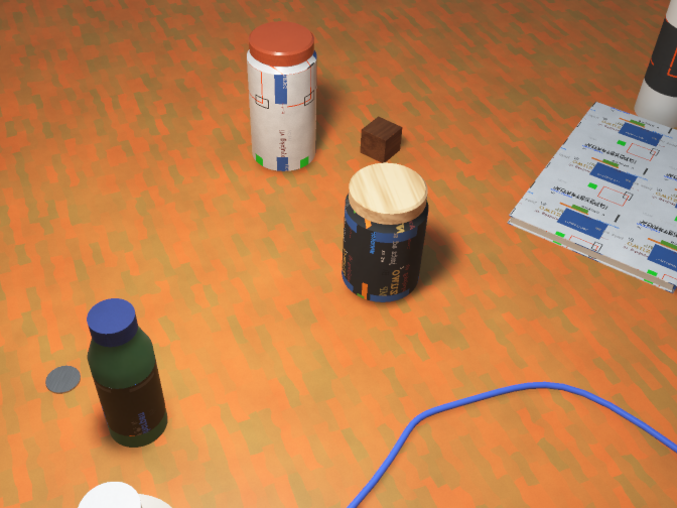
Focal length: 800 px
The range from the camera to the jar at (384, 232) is 62.3 centimetres.
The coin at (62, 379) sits 61.7 centimetres from the camera.
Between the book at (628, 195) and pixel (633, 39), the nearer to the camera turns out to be the book at (628, 195).
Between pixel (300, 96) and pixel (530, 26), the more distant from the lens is pixel (530, 26).
